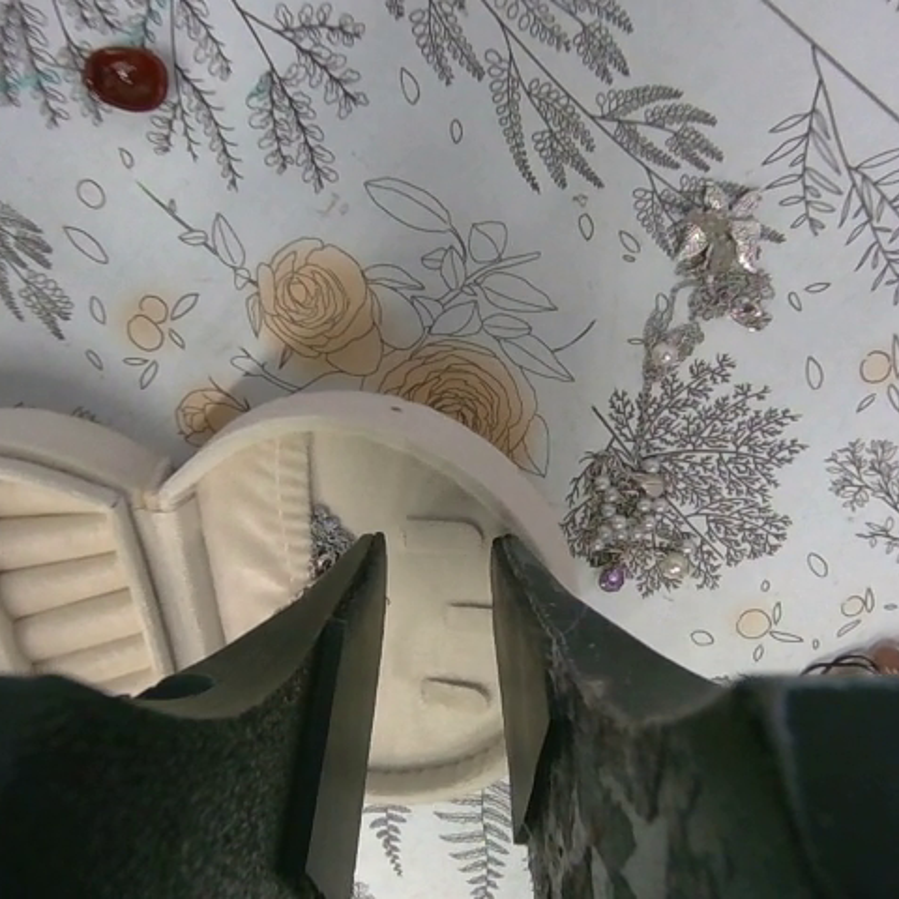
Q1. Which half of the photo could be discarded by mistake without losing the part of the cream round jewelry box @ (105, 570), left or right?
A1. Right.

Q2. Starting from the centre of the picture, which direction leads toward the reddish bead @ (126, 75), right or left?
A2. Left.

